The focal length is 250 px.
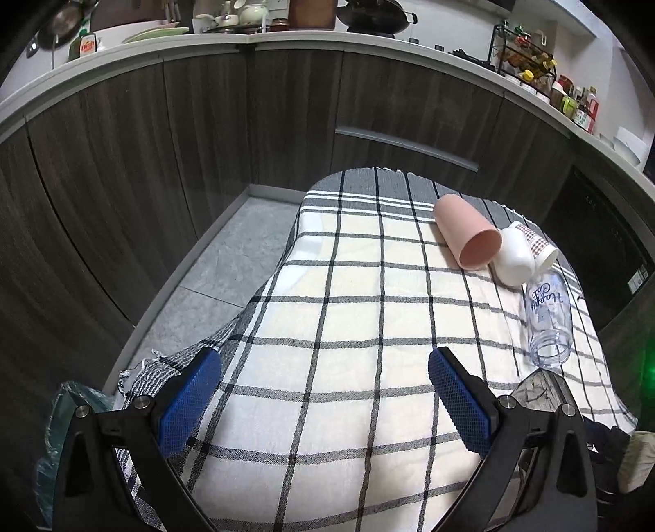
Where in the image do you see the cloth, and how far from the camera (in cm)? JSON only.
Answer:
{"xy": [327, 286], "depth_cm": 27.5}

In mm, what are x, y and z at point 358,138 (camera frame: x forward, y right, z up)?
(876, 132, 553)

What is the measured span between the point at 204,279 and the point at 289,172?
605 mm

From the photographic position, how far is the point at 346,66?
26.06 inches

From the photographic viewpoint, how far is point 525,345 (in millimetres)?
241

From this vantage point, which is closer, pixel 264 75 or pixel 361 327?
pixel 361 327

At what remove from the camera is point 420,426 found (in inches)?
7.13

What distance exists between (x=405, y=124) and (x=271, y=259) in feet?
2.44

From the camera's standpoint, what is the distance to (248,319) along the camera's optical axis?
236 millimetres

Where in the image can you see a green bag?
(69, 409)

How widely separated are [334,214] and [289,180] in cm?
84.0

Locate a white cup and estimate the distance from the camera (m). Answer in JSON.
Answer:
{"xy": [513, 257], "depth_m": 0.273}

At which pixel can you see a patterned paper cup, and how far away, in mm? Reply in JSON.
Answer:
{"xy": [540, 245], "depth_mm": 288}

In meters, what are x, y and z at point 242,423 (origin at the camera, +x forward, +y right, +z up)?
(0.168, -0.065, -0.116)

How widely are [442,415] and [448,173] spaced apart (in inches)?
38.00

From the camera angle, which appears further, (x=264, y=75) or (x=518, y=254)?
(x=264, y=75)

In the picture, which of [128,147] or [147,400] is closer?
[147,400]

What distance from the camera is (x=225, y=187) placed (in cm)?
95.0

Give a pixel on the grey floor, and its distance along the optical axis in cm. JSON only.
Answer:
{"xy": [229, 262], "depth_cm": 94.1}

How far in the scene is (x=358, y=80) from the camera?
697 mm

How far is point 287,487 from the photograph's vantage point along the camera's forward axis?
0.453 ft

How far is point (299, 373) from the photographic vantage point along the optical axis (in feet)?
0.68

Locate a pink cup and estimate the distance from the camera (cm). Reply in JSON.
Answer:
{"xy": [467, 237], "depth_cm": 28.0}
